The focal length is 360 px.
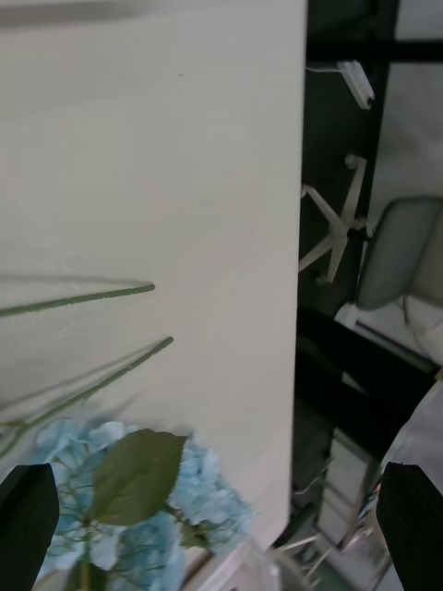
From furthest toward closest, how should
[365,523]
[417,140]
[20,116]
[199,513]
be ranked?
[365,523], [417,140], [199,513], [20,116]

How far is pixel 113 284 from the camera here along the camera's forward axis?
1.079 ft

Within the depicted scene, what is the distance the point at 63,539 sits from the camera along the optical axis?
35.9 cm

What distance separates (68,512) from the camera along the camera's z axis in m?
0.349

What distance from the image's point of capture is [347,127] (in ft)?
5.430

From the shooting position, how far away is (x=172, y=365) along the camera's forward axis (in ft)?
1.413

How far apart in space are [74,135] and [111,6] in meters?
0.085

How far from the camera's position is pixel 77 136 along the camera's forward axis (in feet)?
0.841

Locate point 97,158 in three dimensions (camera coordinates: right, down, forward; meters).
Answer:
(-0.092, -0.104, 0.272)

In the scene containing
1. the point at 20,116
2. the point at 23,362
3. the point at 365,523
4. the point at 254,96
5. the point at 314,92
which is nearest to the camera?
the point at 20,116

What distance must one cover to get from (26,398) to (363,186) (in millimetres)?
1975

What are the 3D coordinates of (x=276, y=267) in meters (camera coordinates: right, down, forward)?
(0.076, -0.038, 0.488)

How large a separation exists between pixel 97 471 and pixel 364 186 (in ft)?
6.416

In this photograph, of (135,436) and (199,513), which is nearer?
(135,436)

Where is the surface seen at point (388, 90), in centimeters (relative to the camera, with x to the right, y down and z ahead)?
(77.0, -94.3, 163.7)

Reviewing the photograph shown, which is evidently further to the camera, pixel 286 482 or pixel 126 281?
pixel 286 482

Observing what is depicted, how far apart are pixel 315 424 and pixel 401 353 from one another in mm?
1172

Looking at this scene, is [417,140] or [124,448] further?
[417,140]

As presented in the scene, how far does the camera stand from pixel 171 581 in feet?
1.477

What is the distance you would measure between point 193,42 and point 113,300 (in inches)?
8.88

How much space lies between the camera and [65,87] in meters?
0.238

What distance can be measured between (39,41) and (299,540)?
9.671ft

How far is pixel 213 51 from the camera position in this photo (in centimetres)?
29.6
